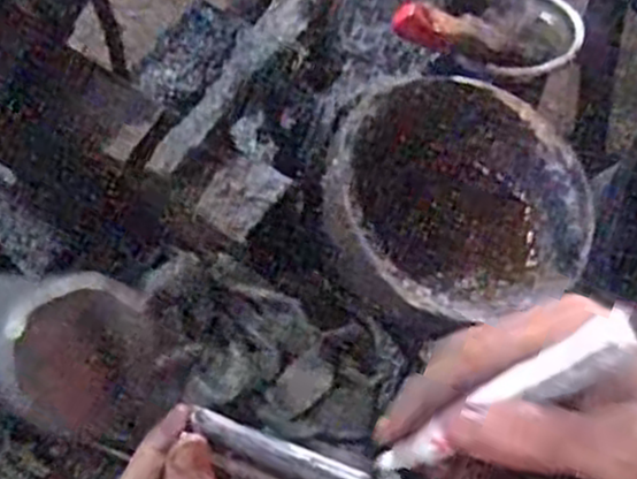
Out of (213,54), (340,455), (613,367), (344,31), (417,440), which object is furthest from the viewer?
(213,54)

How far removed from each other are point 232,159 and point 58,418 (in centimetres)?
15.2

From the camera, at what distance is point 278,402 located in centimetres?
41.4

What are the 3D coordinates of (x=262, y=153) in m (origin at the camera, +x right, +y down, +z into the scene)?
(-0.026, -0.040, 0.420)

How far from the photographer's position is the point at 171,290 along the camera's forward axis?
0.410m

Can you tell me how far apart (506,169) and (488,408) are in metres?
0.178

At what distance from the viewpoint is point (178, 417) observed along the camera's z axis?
384 millimetres

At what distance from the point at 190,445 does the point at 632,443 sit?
0.558 ft

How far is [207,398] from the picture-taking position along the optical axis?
0.408 metres

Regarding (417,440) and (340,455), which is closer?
(417,440)

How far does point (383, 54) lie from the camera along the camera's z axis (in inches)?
17.70

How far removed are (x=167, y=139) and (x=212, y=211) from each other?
38mm

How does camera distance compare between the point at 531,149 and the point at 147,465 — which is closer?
the point at 147,465

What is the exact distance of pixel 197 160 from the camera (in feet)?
1.337

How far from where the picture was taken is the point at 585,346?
309mm

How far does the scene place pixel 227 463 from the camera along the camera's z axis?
0.381 metres

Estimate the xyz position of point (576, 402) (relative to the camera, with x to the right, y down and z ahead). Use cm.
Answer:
(8.8, 5.6, 31.3)

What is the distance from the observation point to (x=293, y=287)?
16.56 inches

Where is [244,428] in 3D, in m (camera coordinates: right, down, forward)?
(-0.032, 0.080, 0.383)

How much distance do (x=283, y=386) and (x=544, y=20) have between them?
0.255 metres

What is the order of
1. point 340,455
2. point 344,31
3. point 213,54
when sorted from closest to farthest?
point 340,455 → point 344,31 → point 213,54

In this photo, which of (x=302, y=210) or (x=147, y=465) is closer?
(x=147, y=465)

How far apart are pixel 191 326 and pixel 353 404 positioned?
8.3 centimetres
